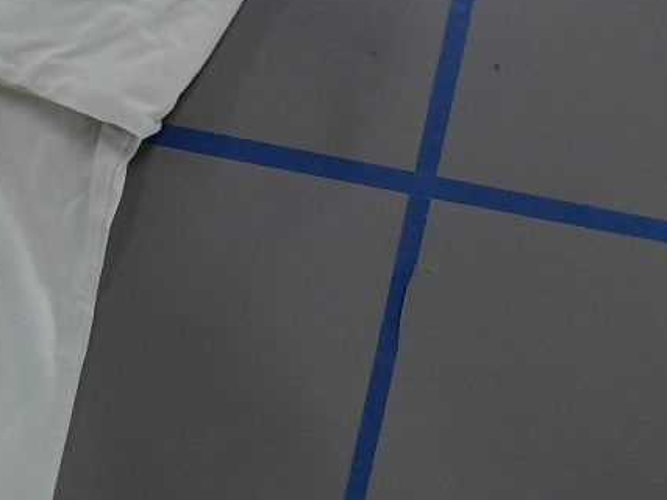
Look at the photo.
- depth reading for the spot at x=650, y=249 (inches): 13.4
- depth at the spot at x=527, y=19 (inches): 12.6
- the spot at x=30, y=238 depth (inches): 11.9
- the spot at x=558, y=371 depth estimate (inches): 13.4
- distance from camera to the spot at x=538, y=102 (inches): 12.8
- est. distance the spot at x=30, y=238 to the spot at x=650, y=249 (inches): 10.9
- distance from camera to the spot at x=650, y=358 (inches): 13.6
